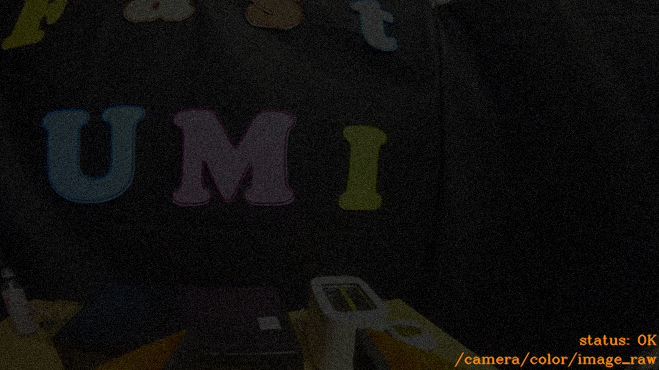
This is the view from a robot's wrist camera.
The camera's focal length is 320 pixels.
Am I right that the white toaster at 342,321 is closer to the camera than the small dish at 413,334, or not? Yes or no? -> Yes
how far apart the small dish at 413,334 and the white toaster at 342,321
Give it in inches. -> 9.6 in
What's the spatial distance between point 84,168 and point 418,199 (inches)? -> 42.1 in
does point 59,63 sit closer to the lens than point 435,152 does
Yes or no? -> Yes
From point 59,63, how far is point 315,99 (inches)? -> 32.6 in
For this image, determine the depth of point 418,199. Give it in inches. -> 43.2 in
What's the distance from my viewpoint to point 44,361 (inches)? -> 12.8 in
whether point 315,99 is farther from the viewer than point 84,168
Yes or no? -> Yes
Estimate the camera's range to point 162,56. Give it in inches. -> 30.7 in
